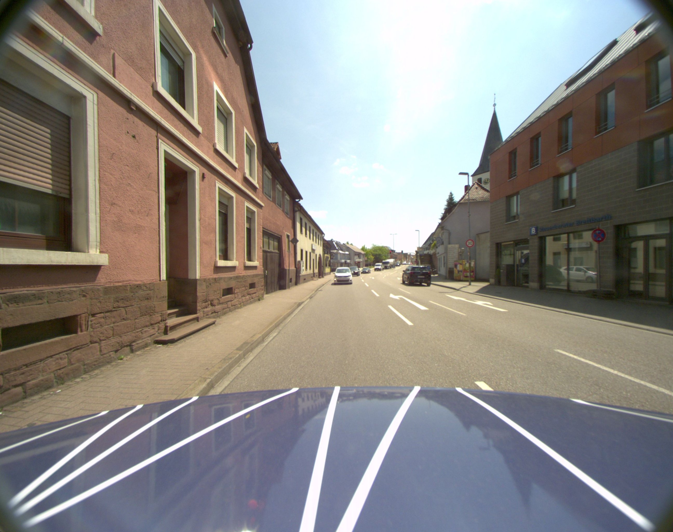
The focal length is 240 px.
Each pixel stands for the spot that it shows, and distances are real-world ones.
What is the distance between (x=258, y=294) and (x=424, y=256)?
48.9 meters

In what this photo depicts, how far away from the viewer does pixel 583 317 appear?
7126 mm

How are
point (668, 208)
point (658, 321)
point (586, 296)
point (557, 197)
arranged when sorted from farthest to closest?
1. point (557, 197)
2. point (586, 296)
3. point (668, 208)
4. point (658, 321)

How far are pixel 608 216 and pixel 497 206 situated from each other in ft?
23.8

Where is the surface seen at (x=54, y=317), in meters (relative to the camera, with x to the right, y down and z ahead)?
(-3.29, 0.57, 2.74)

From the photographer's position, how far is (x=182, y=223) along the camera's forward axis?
5.39m

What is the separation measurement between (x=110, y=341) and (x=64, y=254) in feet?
4.32

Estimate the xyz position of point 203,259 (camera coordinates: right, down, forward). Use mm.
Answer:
(-3315, -226, 5820)

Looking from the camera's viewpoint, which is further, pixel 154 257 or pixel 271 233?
pixel 271 233

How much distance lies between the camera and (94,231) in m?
3.23

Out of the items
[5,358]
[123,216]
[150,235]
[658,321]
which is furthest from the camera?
[658,321]

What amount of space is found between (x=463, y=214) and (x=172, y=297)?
84.1ft

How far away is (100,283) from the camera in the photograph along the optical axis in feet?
10.9

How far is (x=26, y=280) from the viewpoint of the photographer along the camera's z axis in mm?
2475

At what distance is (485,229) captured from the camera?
23331 mm

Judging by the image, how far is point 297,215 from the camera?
1768 cm

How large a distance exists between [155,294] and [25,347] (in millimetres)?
1693

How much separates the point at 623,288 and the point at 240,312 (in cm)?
1475

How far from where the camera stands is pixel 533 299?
35.0 feet

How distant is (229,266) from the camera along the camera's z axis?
23.2ft

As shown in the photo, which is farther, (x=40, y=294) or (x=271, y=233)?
(x=271, y=233)

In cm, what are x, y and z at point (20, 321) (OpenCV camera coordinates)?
(-329, 55, 245)

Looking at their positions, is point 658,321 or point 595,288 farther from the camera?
point 595,288
